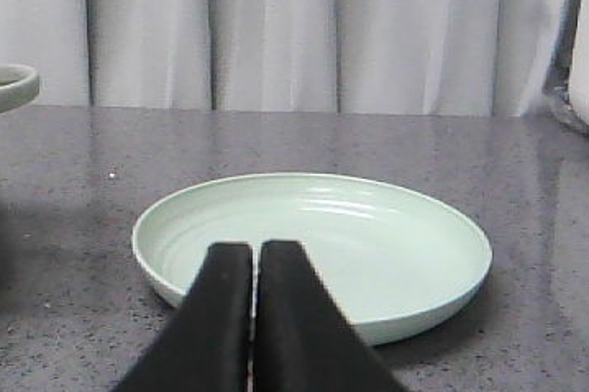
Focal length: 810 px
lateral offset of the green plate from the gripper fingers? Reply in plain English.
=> The lateral shift required before the jaws line up with the green plate is 7.1 centimetres right.
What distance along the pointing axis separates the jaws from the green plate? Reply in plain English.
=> Moving straight along its axis, the tool tip reaches the level of the green plate after 32.1 centimetres.
